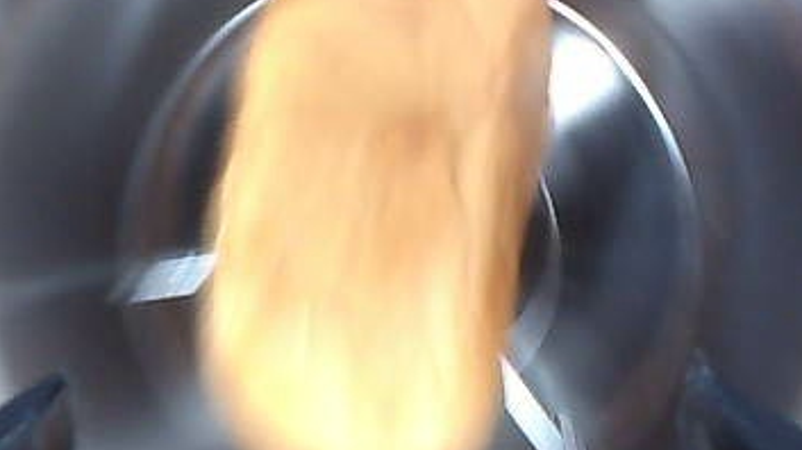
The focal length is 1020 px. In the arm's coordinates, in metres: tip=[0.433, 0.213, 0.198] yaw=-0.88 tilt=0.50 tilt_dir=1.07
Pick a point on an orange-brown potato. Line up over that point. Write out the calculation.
Orange-brown potato: pixel (380, 214)
Spot straight below the gripper: (418, 382)
Offset right in the image ≈ -0.006 m
Offset up in the image ≈ 0.024 m
Image right, in the arm's axes = (cos(yaw), sin(yaw)) = (cos(-0.88), sin(-0.88)) = (0.637, -0.771)
Image up, in the arm's axes = (-sin(yaw), cos(yaw)) = (0.771, 0.637)
Move = offset right × image right + offset up × image up = -0.006 × (0.637, -0.771) + 0.024 × (0.771, 0.637) = (0.015, 0.020) m
Target = tip + move = (0.433, 0.213) + (0.015, 0.020) = (0.448, 0.233) m
Length of the move = √(0.015² + 0.020²) = 0.025 m
Lined up to begin with (within 0.02 m)? 0.025 ≥ 0.02, so no
